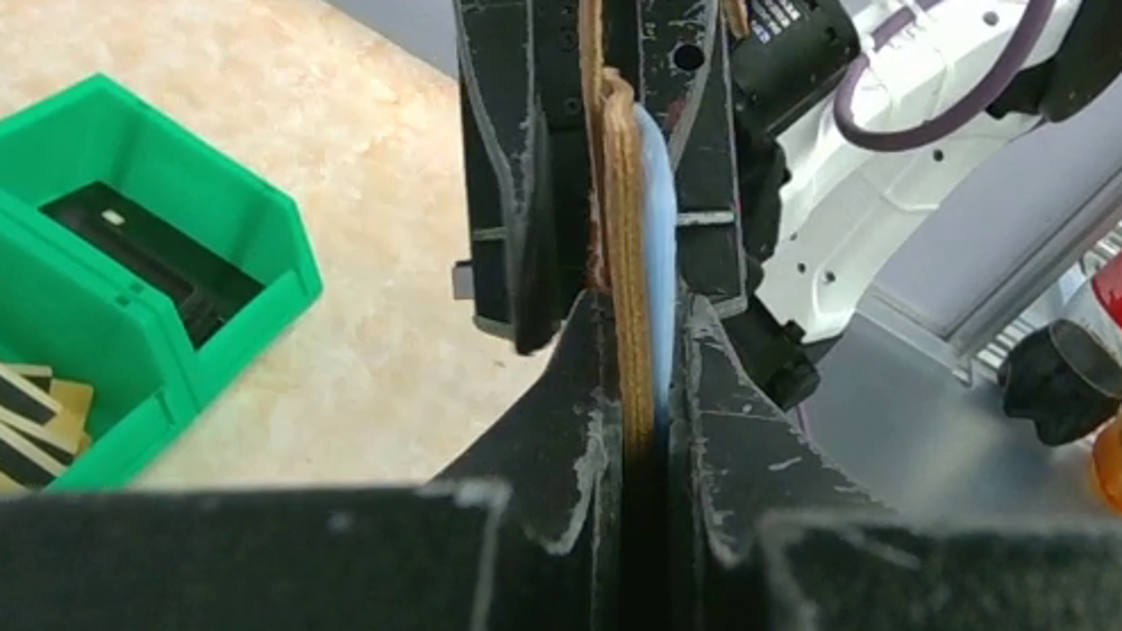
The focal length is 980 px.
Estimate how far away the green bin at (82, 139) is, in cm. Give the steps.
Physical size ≈ 18.2 cm
Edges: (29, 109), (278, 332)
Apparent size = √((278 - 29)² + (332 - 109)²) = 334 px
Distance = focal length × physical size / apparent size = 980 × 18.2 / 334 = 53.4 cm
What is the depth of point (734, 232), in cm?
25.3
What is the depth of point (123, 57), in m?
0.717
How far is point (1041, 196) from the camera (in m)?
0.913
